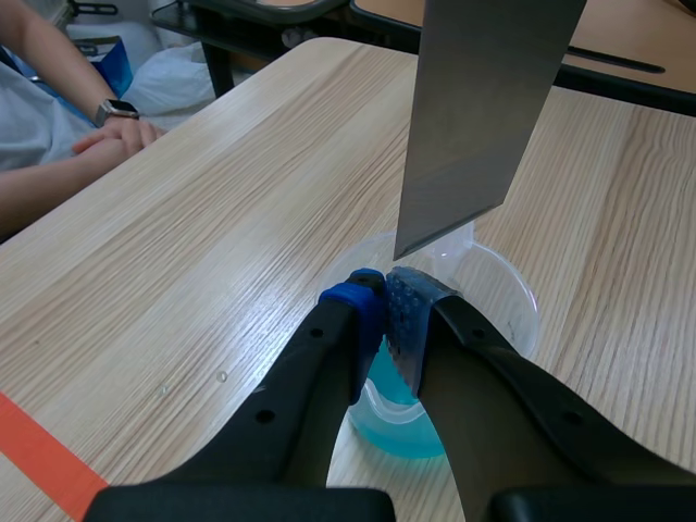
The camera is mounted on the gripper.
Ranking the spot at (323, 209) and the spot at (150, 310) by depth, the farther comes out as the spot at (323, 209).
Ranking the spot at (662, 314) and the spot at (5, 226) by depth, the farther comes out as the spot at (5, 226).
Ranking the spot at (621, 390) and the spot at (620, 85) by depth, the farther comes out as the spot at (620, 85).
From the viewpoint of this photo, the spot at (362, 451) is 8.9 inches away.
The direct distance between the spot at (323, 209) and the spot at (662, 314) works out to 9.9 inches.
